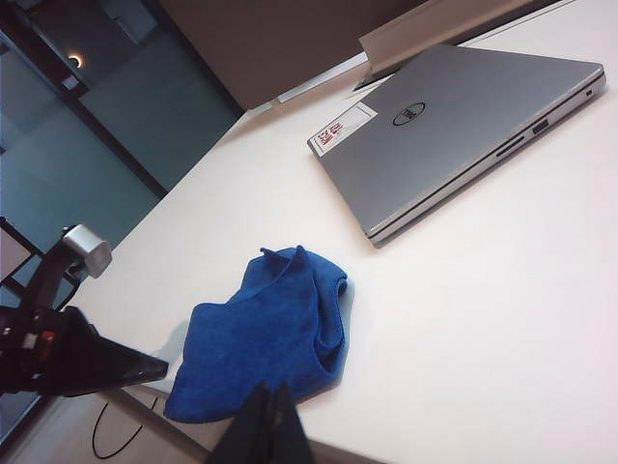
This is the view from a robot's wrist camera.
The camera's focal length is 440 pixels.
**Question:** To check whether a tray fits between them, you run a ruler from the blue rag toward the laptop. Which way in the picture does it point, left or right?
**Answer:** right

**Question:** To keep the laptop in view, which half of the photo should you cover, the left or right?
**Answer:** left

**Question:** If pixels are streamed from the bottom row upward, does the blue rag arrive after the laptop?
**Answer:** no

